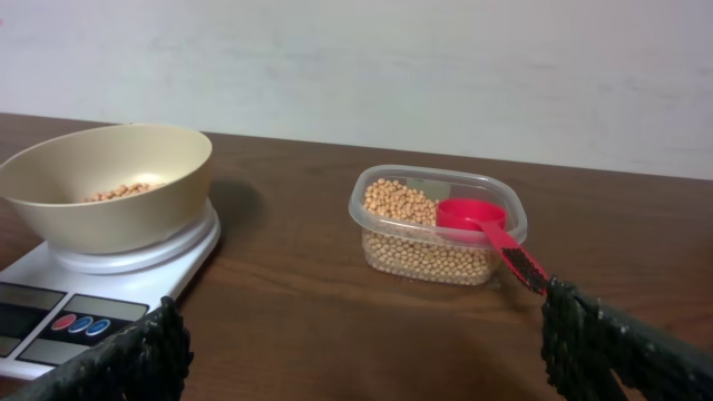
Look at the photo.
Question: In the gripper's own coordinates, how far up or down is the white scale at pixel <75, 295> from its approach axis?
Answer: 4.6in down

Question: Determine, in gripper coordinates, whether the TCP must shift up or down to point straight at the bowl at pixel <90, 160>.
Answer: down

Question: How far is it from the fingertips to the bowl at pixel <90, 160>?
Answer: roughly 15.6in

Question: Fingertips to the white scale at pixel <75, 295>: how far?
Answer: roughly 11.6in

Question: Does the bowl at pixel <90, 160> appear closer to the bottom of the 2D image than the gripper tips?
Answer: no

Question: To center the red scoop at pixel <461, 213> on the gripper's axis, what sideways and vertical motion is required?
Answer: 4.1in right, then 3.5in down

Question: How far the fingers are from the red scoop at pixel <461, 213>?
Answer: roughly 11.2in

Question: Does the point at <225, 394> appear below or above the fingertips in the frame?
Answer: below

